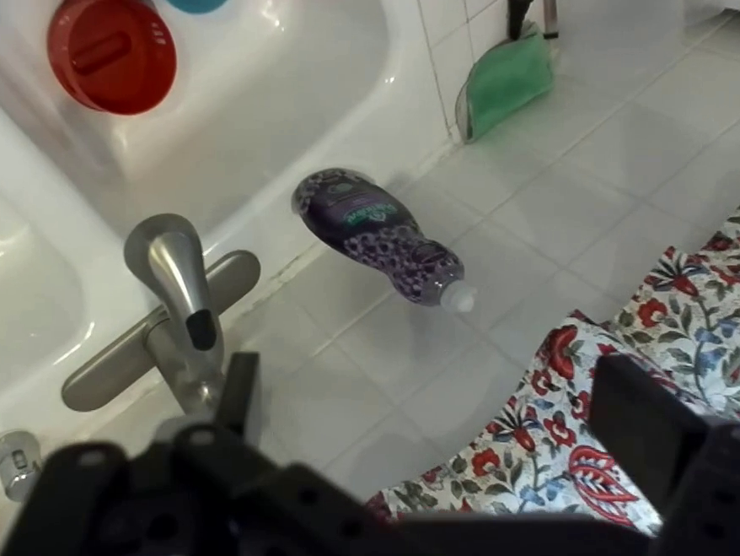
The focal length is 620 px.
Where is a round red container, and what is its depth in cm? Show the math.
Pixel: (110, 36)
Endpoints: (49, 57), (175, 57)
Span in the image = 175 - 49 = 126 px
Physical span ≈ 13.1 cm
Distance from the camera = focal length × physical span / span in the image = 620 × 13.1 / 126 = 64.5 cm
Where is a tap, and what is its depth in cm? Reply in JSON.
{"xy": [163, 247], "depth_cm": 41.5}
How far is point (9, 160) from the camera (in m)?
0.535
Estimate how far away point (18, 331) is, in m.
0.689
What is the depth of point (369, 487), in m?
0.570
